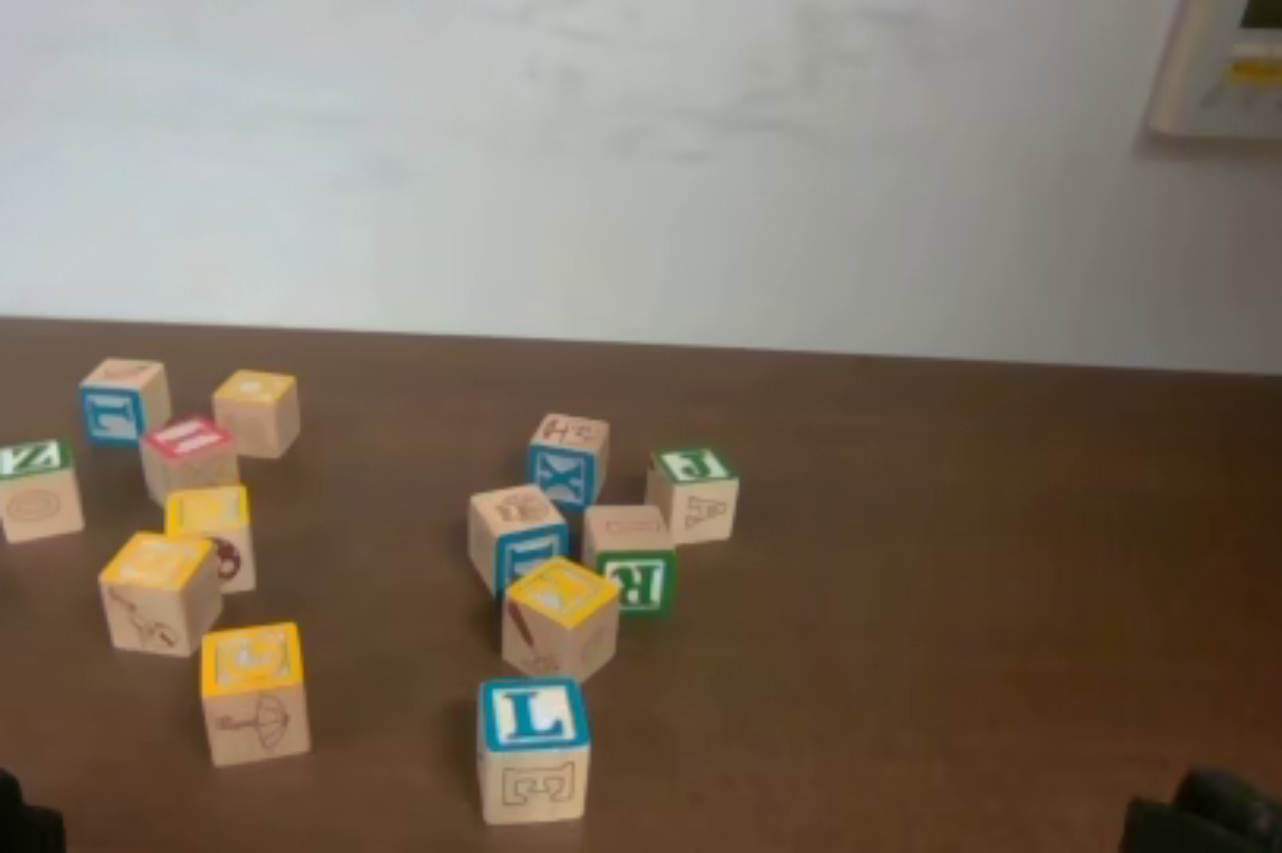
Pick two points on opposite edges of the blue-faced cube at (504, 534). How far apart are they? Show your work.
Real size ≈ 3.9 cm
Opposite edges: (471, 556), (551, 505)
Size in pixels = √((551 − 471)² + (556 − 505)²) = 95 px
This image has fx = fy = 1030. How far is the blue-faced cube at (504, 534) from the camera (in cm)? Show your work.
Distance = focal length × real size ÷ size in pixels = 1030 × 3.9 ÷ 95 = 42.3 cm
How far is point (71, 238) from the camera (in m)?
0.617
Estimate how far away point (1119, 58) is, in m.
0.557
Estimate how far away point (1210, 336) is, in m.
0.631
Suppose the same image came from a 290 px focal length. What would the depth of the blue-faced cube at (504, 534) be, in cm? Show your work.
Distance = focal length × real size ÷ size in pixels = 290 × 3.9 ÷ 95 = 11.9 cm
